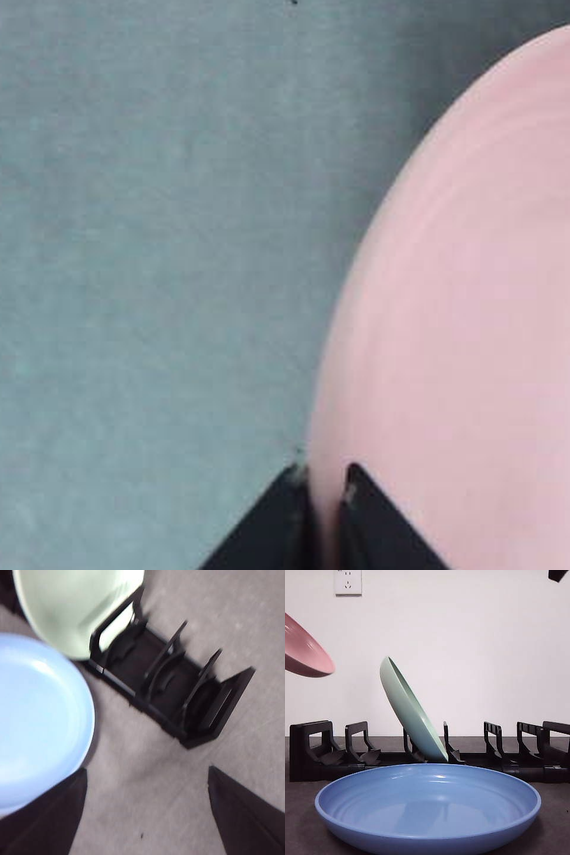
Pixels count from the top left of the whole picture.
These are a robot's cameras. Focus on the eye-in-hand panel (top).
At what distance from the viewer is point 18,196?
1.513ft

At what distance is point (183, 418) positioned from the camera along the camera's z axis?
1.375ft

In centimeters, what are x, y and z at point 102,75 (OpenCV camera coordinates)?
(-10.3, -12.0, 46.5)

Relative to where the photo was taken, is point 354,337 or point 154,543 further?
point 154,543

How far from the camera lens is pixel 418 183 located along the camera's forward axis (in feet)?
0.435

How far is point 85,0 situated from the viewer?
476 millimetres

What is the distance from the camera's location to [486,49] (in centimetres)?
42.4

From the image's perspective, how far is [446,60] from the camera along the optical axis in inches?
16.81

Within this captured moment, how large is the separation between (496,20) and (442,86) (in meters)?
0.046

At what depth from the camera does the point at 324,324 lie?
0.414m

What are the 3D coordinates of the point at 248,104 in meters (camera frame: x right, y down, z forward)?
(-0.020, -0.100, 0.445)

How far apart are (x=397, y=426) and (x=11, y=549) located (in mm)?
356

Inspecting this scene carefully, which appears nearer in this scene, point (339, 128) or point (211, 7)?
point (339, 128)

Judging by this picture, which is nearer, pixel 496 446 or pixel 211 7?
pixel 496 446

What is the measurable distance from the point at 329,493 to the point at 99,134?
15.09 inches

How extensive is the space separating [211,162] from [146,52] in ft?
0.257

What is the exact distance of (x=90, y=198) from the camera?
45.3 cm

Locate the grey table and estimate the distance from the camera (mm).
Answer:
[13,263], 454 mm
